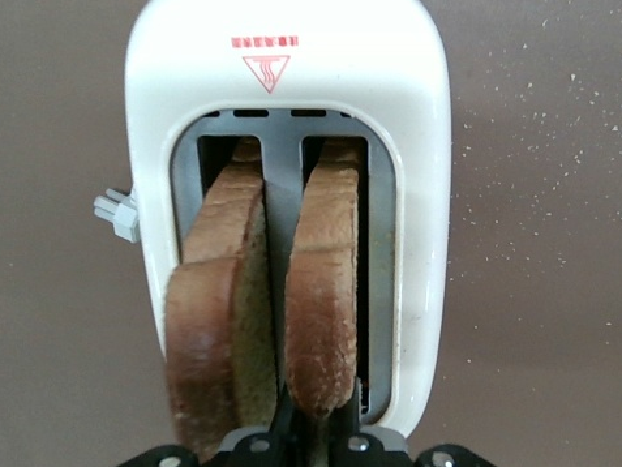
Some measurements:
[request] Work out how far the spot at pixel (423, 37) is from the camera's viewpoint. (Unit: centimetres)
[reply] 17.0 cm or so.
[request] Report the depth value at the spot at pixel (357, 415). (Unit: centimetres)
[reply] It's roughly 13.8 cm from the lens.
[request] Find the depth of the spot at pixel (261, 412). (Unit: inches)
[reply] Estimated at 7.0 in.
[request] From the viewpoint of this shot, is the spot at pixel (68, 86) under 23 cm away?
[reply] No.
